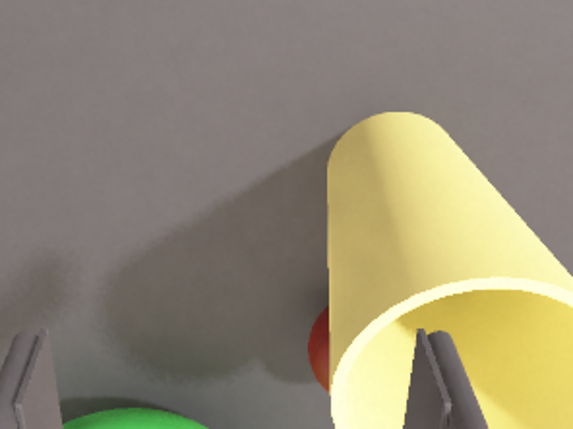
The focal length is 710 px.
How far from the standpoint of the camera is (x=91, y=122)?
25.2 cm

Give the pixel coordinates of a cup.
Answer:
(438, 246)

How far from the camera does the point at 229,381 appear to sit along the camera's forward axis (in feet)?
1.052

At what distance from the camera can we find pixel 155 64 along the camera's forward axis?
0.241 metres

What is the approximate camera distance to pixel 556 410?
0.632 ft

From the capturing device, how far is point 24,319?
297 millimetres

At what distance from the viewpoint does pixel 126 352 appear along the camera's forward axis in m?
0.309

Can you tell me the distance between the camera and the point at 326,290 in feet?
0.973

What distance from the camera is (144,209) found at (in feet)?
0.892
